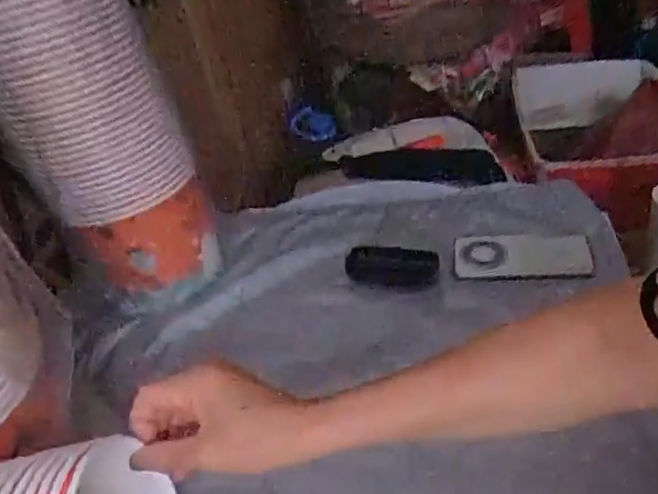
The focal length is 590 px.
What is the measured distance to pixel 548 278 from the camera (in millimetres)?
672

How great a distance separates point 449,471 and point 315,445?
156 mm

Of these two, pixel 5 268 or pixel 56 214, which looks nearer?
pixel 5 268

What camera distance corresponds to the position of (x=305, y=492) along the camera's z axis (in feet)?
1.661

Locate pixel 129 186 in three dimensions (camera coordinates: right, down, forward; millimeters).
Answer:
(-205, -62, 647)

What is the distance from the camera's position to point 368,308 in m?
0.685

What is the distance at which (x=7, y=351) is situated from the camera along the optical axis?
446mm

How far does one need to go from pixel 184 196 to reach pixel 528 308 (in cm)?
41.5

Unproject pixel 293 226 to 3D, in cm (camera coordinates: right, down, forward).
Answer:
(-4.7, -2.8, 83.7)

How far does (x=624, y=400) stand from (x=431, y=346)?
0.282m

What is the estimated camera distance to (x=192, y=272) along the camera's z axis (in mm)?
723

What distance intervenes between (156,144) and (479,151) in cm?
83.3

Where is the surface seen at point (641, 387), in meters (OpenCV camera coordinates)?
(0.211, 0.095, 0.380)

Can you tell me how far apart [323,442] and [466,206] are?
48.9cm

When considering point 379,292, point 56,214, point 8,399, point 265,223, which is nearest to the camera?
point 8,399

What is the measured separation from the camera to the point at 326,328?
0.681 m

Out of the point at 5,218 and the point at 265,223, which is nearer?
the point at 5,218

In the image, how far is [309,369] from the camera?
665 millimetres

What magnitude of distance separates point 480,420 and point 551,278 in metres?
0.325

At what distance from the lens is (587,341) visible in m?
0.378

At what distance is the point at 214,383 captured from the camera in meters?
0.416

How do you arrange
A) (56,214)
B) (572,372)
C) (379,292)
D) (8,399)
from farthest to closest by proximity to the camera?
1. (379,292)
2. (56,214)
3. (8,399)
4. (572,372)

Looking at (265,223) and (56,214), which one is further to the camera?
(265,223)
